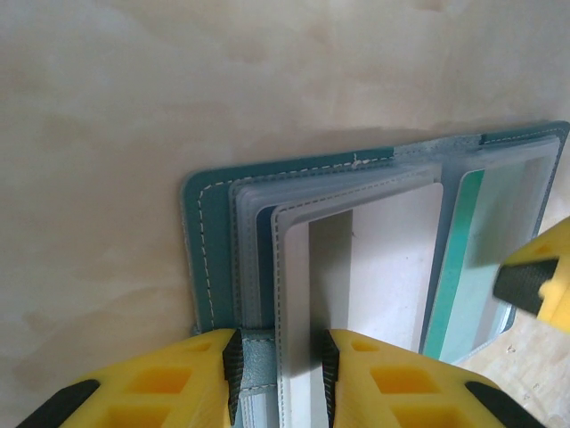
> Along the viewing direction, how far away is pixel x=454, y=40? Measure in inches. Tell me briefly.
Approximately 4.1in.
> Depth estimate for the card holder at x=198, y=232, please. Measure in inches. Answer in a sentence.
It's 3.2in away.
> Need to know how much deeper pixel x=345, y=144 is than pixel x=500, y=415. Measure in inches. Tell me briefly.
by 1.7in
